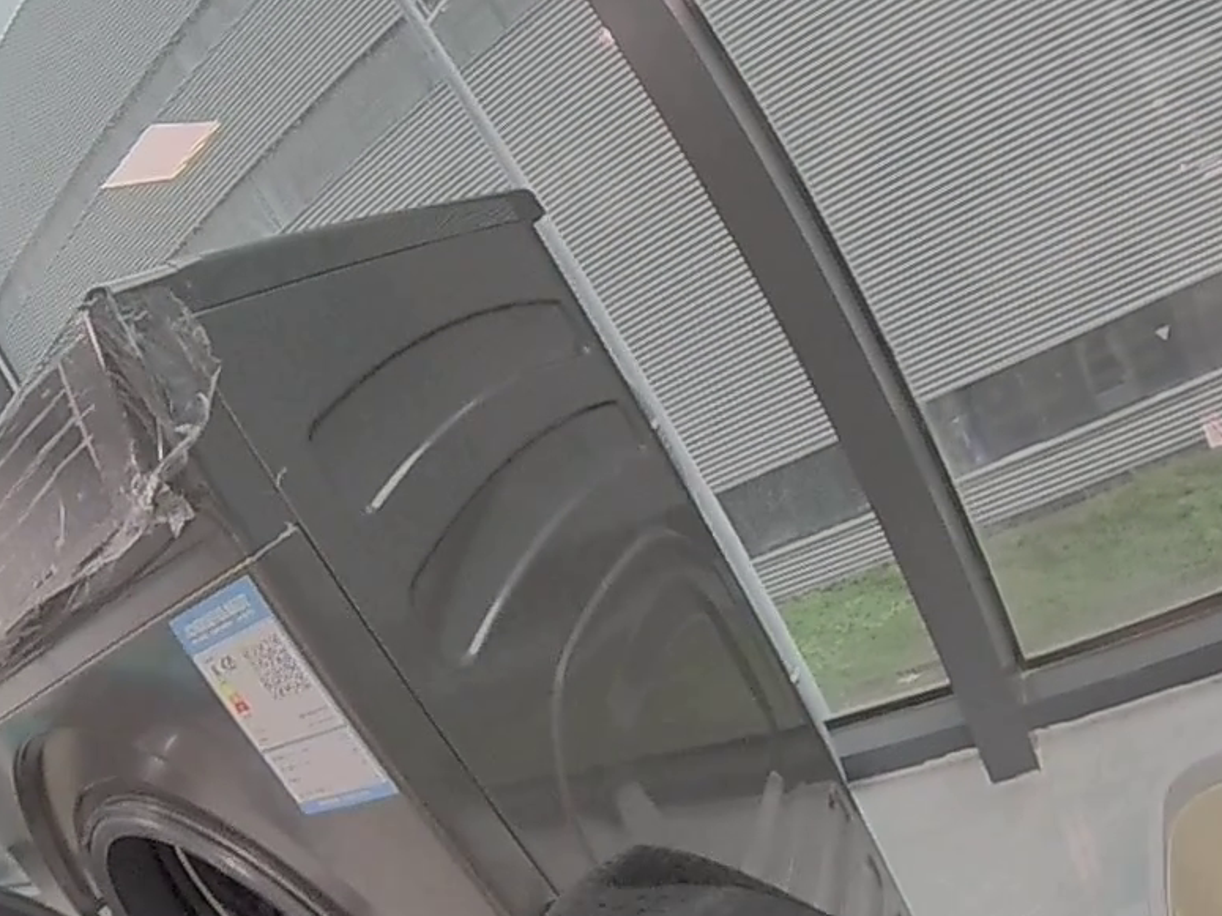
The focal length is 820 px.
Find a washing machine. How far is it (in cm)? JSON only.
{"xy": [320, 615], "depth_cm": 32.1}
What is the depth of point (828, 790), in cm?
63.9
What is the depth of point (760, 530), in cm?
102.0
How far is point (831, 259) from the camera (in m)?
0.816
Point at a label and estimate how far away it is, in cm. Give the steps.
Location: (226, 633)
Edge pixels: (206, 597), (350, 807)
Apparent size = sqrt((350 - 206)**2 + (807 - 597)**2) = 255 px
Real size ~ 11.0 cm
Distance = focal length * real size / apparent size = 820 * 11.0 / 255 = 35.4 cm
